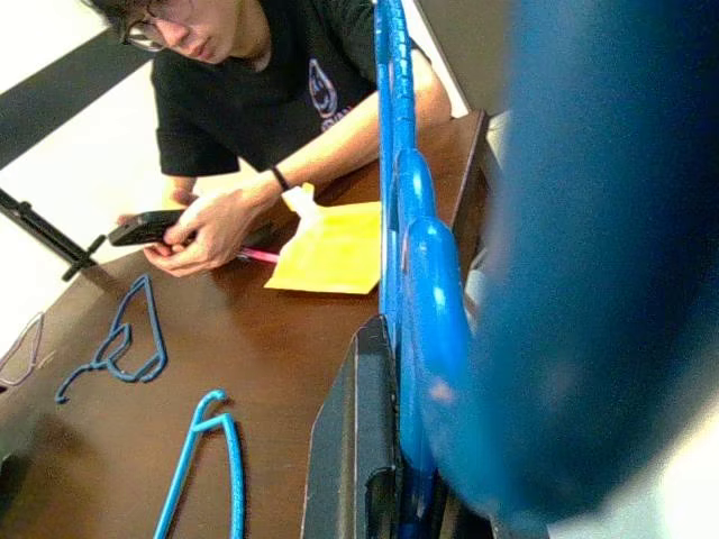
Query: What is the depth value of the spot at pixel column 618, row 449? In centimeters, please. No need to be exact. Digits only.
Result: 7
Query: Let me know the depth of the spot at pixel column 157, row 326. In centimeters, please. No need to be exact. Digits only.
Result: 57
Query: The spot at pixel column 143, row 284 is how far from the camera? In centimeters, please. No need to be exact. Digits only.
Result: 75
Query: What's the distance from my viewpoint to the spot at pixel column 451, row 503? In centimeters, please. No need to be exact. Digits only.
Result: 7
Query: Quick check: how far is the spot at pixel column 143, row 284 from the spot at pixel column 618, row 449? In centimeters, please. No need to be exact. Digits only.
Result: 80
